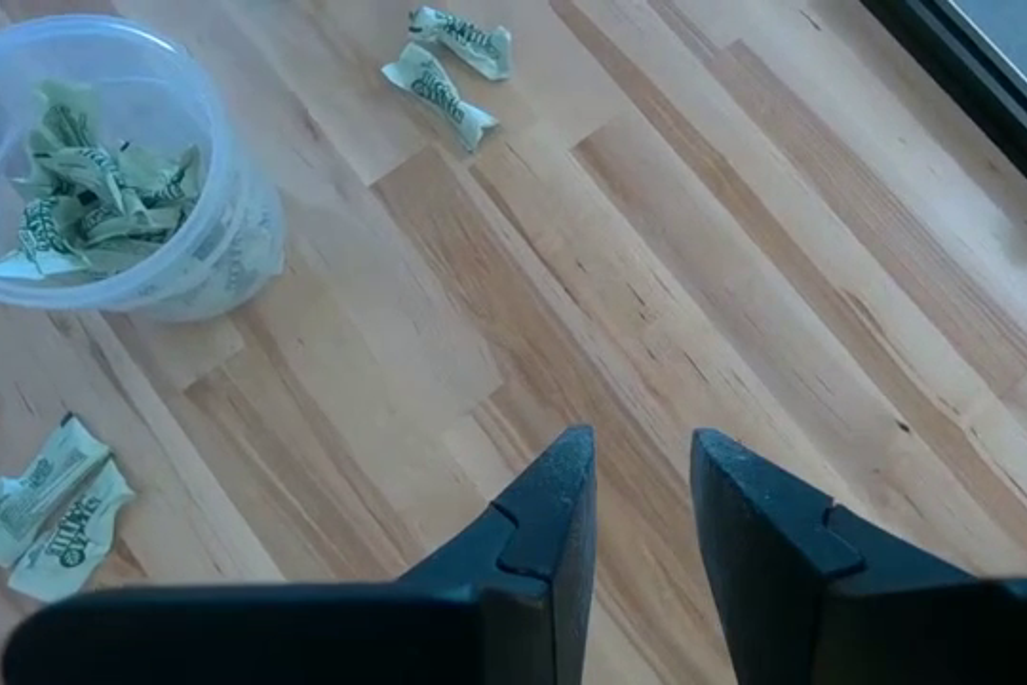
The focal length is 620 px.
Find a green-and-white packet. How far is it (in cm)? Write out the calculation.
Location: (59, 562)
Opposite edges: (58, 522), (100, 560)
Size in pixels = √((100 − 58)² + (560 − 522)²) = 57 px
Physical size ≈ 2.4 cm
Depth = focal length × physical size / size in pixels = 620 × 2.4 / 57 = 26.1 cm
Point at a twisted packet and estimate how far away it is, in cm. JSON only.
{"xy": [415, 73], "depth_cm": 30.8}
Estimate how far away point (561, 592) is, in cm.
6.6
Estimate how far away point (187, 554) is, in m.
0.266
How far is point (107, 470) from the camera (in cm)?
26.4
